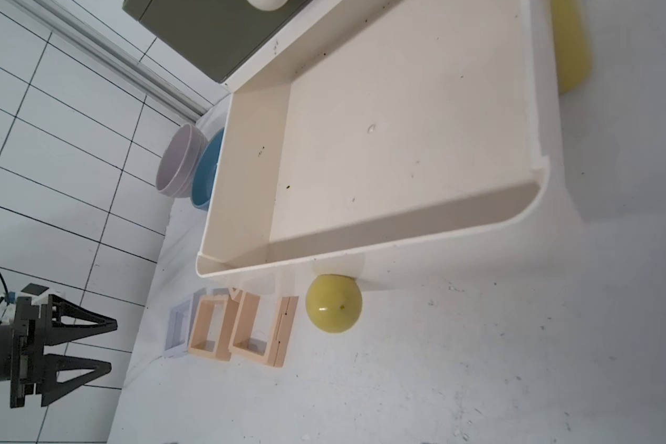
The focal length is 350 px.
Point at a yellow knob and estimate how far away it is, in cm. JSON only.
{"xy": [333, 303], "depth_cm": 17.2}
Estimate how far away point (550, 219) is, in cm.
10.5
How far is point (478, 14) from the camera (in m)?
0.180
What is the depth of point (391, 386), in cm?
25.1
